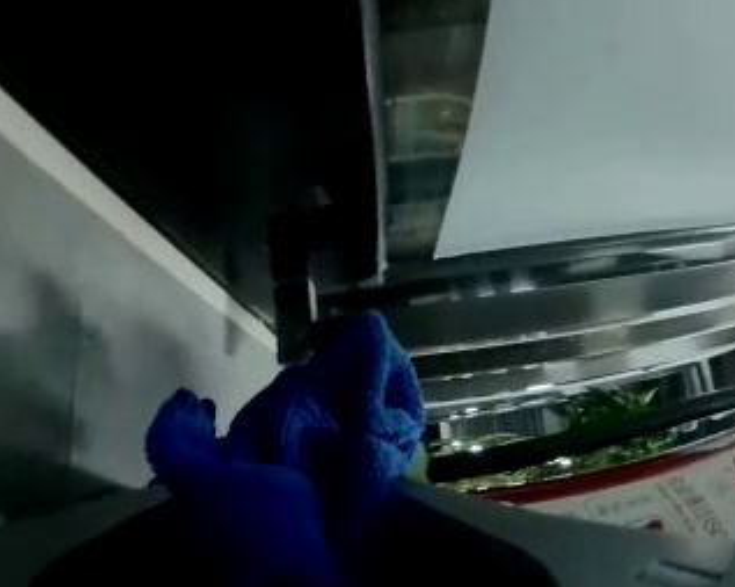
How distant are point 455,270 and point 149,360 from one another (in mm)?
305

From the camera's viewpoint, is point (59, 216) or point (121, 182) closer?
point (59, 216)

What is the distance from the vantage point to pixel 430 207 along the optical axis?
29.3 cm

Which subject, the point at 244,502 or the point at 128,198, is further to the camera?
the point at 128,198

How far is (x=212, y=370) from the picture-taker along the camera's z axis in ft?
0.94

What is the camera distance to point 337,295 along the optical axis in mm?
372

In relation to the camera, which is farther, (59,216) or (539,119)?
(539,119)

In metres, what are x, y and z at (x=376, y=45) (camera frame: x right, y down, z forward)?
(0.009, -0.113, 0.145)

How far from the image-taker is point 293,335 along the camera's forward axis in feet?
1.02

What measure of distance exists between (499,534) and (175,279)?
261 mm

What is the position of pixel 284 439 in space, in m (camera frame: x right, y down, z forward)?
(-0.019, 0.035, 0.077)

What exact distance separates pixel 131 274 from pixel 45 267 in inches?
2.71

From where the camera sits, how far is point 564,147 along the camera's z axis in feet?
0.78

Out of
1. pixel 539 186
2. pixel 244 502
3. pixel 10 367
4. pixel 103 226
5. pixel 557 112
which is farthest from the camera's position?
pixel 539 186

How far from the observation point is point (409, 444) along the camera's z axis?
0.302ft

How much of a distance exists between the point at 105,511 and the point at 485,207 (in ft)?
1.04

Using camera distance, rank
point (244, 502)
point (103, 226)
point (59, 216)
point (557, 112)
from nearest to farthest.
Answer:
point (244, 502), point (59, 216), point (103, 226), point (557, 112)

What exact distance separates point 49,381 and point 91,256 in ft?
0.24

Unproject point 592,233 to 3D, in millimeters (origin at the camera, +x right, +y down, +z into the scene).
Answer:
(250, -67, 372)

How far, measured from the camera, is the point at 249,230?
25.6 centimetres

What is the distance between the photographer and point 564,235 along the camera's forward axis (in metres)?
0.37

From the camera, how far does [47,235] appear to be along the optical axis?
12.1cm

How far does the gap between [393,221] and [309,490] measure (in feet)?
0.86
